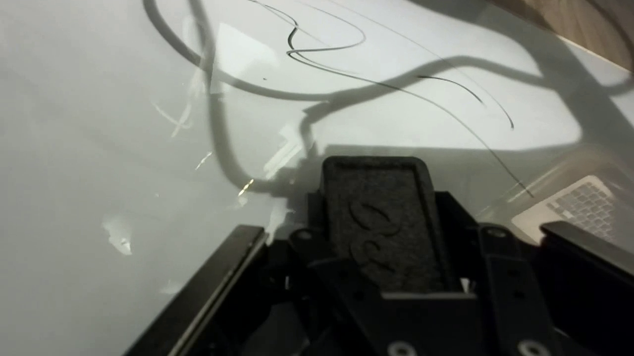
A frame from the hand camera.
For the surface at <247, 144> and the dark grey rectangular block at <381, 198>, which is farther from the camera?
the surface at <247, 144>

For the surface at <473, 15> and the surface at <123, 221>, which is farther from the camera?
the surface at <473, 15>

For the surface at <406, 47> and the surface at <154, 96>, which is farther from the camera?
the surface at <406, 47>

